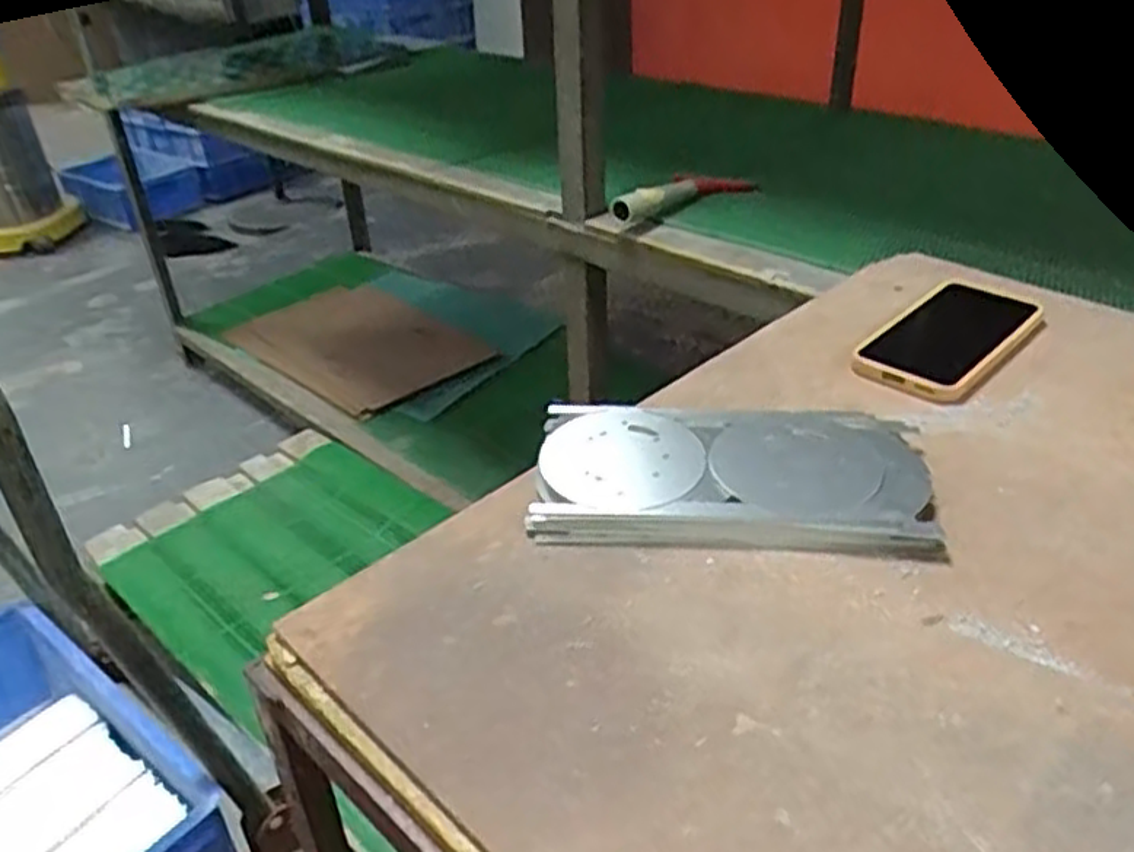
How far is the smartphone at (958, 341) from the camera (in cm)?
65.9
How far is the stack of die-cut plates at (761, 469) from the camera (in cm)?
52.7
